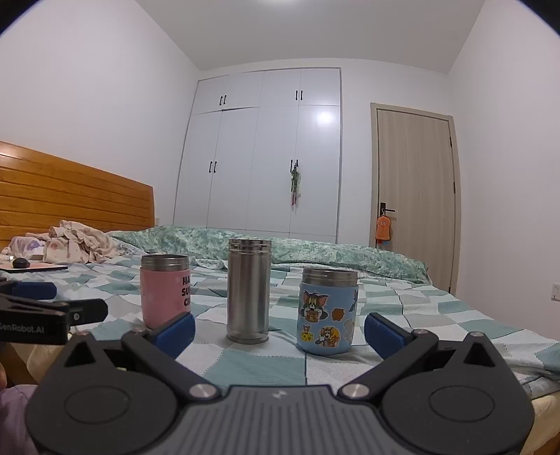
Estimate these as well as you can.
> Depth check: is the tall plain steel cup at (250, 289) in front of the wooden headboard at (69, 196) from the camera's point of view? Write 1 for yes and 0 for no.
1
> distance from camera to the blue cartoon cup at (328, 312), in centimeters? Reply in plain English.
The camera is separated from the blue cartoon cup at (328, 312) by 32.2 centimeters.
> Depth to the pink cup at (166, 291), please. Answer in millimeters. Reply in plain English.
The pink cup at (166, 291) lies at roughly 351 millimeters from the camera.
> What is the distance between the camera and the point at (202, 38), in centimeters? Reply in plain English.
Relative to the camera, the point at (202, 38) sits at a depth of 205.6 centimeters.
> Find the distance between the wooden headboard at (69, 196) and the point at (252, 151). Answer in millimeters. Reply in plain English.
The 3D distance between the wooden headboard at (69, 196) and the point at (252, 151) comes to 1791 millimeters.
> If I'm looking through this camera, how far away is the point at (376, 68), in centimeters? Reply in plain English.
The distance between the lens and the point at (376, 68) is 223.5 centimeters.
